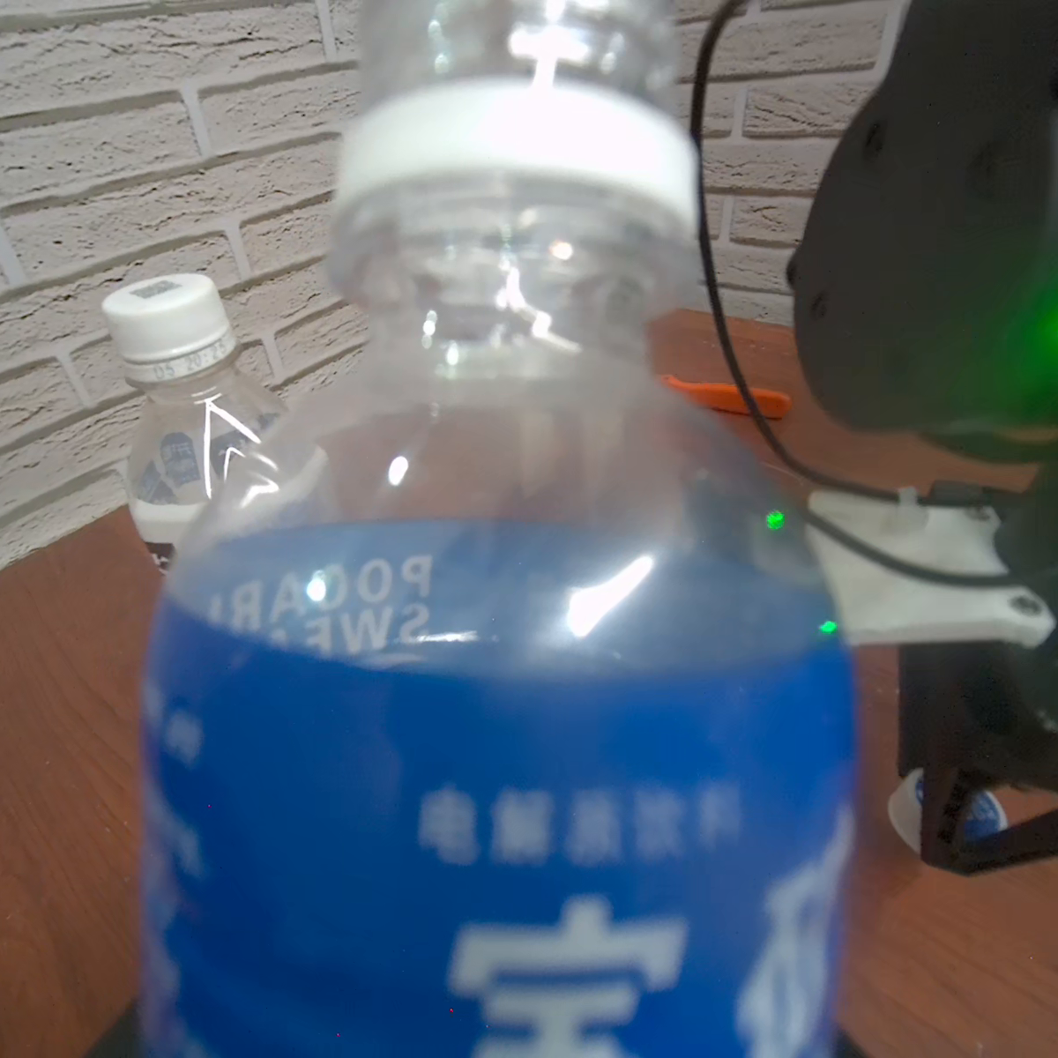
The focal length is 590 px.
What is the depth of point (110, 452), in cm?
53.4
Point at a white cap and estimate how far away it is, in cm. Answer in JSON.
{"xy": [170, 328], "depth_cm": 16.2}
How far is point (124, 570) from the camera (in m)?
0.44
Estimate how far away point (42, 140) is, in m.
0.43
